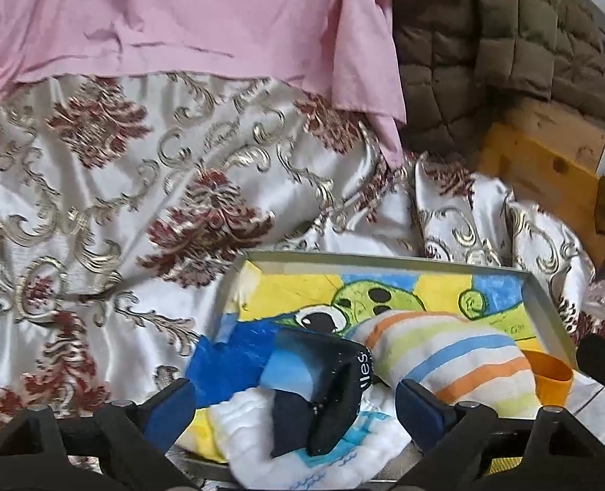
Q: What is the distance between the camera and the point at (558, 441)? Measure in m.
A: 0.074 m, roughly.
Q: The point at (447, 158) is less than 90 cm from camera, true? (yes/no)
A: yes
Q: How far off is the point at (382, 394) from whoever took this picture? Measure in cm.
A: 24.1 cm from the camera.
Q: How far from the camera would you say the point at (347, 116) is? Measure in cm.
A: Maybe 64.5 cm.
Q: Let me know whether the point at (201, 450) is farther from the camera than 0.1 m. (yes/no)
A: yes
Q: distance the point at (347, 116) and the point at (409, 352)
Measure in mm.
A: My estimate is 502 mm.
